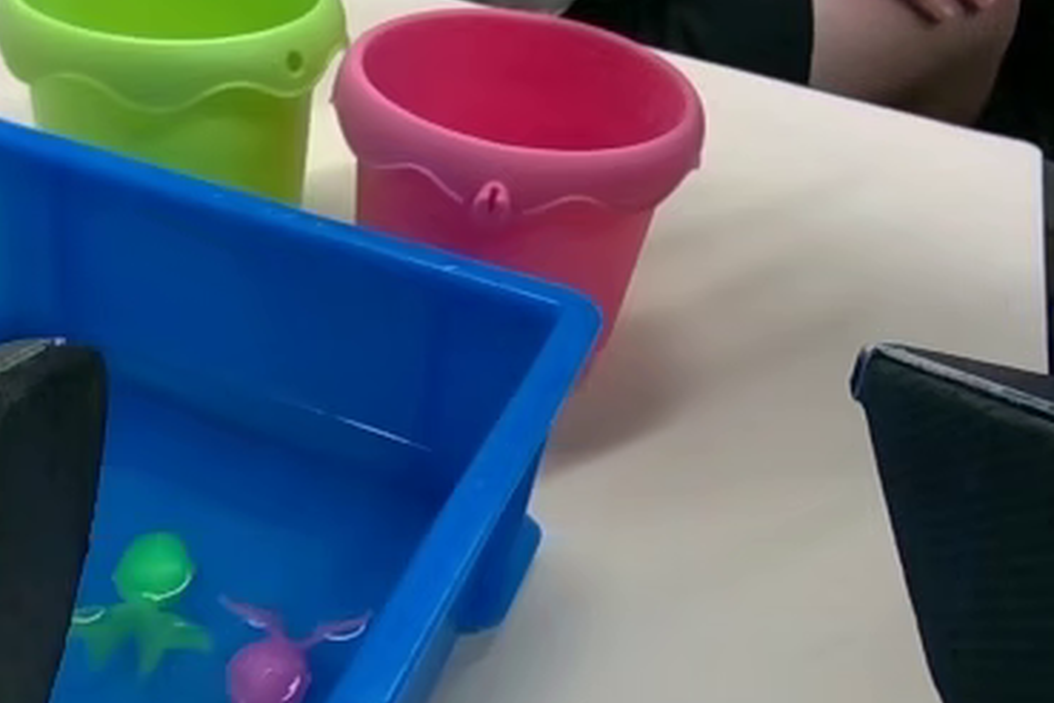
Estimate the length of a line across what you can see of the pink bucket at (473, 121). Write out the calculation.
True size ≈ 10.0 cm
Edges: (347, 58), (653, 211)
Size in the image = √((653 − 347)² + (211 − 58)²) = 342 px
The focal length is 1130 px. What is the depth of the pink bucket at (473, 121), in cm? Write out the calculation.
Depth = focal length × true size ÷ size in the image = 1130 × 10.0 ÷ 342 = 33.0 cm
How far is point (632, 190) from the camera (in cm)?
31.1
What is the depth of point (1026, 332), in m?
0.434
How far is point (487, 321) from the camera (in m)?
0.282
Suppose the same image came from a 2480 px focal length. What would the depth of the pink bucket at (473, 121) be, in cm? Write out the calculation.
Depth = focal length × true size ÷ size in the image = 2480 × 10.0 ÷ 342 = 72.5 cm
